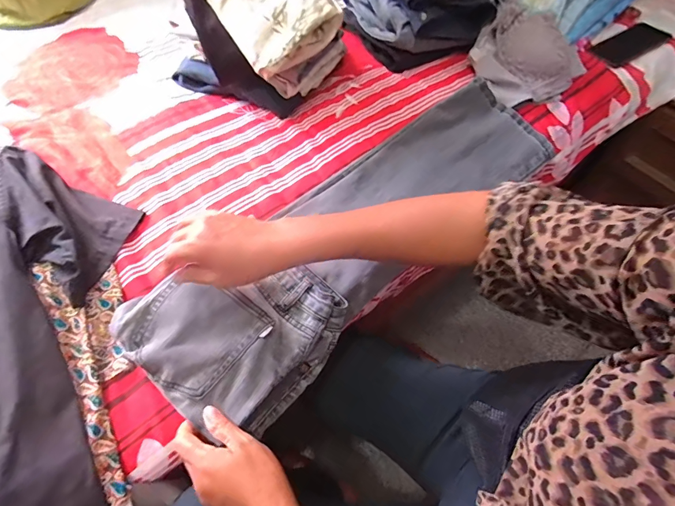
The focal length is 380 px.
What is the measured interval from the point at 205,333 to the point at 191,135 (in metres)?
0.376

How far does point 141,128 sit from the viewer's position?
648 mm

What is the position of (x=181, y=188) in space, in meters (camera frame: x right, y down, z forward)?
(-0.242, -0.101, 0.590)

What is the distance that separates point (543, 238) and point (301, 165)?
1.347 feet

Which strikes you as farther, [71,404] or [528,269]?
[71,404]

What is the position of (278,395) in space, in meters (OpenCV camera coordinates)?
(-0.071, 0.172, 0.459)

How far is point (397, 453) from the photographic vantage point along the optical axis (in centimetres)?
53.3

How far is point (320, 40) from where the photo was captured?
0.614 meters

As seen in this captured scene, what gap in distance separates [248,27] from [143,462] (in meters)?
0.617

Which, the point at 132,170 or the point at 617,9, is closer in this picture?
the point at 132,170

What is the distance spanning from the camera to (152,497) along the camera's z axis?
45.2cm

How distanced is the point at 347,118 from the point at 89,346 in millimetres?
519

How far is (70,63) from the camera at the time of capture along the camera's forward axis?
73.5cm

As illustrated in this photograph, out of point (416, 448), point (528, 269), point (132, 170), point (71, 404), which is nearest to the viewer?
point (528, 269)

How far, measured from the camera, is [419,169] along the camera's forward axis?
0.631m

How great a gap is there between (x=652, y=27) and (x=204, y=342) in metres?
1.091

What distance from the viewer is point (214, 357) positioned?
1.395ft

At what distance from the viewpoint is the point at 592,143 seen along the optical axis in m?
0.735

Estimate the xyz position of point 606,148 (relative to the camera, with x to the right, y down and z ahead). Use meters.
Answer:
(0.641, -0.250, 0.908)

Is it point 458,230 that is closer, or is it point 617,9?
point 458,230

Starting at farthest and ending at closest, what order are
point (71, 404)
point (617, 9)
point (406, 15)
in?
point (617, 9), point (406, 15), point (71, 404)

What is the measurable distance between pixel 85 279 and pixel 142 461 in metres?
0.234

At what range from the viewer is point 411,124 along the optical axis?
65.8cm
